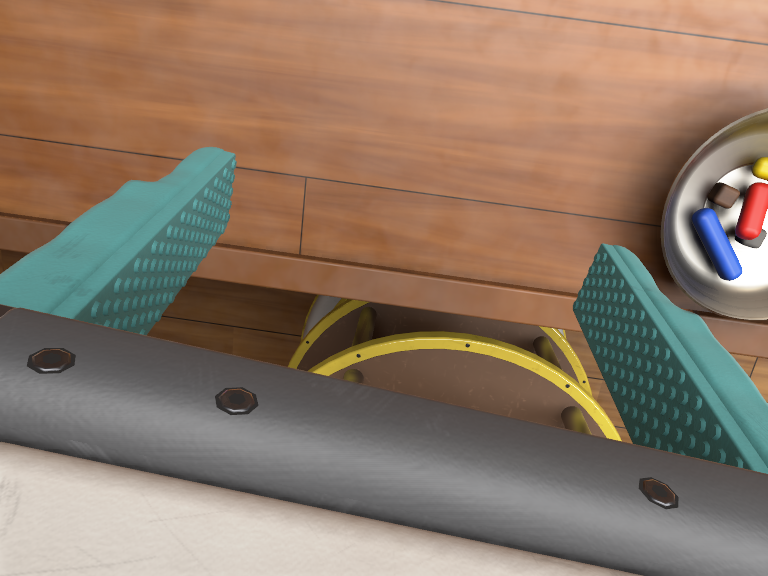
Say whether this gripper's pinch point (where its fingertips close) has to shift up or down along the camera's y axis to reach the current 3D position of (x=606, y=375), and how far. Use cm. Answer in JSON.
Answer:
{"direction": "down", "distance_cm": 3.9}

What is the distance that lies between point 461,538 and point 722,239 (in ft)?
1.79

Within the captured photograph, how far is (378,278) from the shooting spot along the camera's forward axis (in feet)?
1.89

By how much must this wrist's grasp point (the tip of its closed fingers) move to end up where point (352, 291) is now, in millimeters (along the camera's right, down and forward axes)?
(-39, 20, 397)

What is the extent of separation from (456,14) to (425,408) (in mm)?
496

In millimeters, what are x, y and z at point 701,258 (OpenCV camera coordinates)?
(285, -27, 547)

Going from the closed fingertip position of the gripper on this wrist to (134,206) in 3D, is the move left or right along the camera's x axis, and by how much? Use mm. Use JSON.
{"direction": "left", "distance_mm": 61}

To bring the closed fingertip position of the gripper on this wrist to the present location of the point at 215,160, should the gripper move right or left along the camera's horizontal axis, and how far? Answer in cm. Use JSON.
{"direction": "left", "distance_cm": 5.5}

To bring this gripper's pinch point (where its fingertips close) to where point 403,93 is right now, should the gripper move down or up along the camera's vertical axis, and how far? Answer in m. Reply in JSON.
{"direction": "up", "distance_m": 0.153}

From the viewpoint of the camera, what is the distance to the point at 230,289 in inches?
60.05

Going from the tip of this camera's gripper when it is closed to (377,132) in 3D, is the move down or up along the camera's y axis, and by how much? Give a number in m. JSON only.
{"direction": "up", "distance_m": 0.122}

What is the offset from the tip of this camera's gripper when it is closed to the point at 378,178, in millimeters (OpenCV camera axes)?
(-14, -84, 371)

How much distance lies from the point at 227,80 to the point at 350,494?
0.53 m

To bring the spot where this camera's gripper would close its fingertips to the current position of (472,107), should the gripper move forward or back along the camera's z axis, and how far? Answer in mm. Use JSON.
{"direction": "forward", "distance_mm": 345}

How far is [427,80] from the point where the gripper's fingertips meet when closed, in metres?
0.38

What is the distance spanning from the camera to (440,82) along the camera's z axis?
524 millimetres

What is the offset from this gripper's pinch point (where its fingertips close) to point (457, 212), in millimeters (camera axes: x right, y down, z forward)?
(59, -53, 377)

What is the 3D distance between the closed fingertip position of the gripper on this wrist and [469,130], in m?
0.38

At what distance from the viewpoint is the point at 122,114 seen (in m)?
0.55

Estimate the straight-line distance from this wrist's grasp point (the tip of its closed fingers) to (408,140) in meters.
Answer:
0.38
